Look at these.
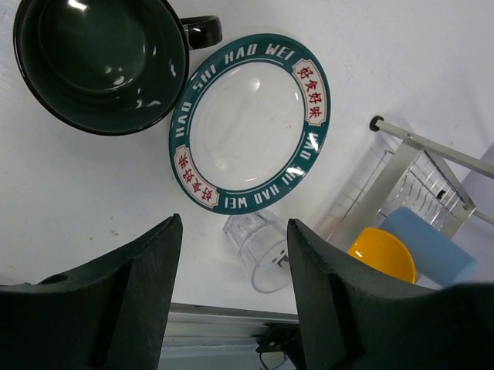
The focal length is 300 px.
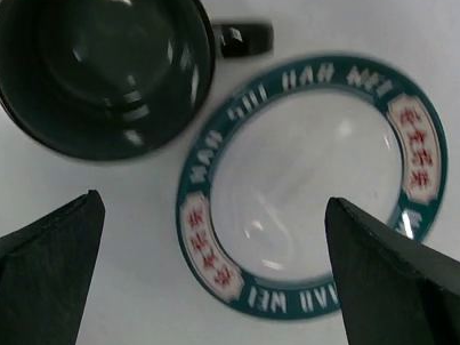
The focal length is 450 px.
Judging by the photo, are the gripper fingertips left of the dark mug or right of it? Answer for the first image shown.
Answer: right
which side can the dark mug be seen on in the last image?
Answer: left
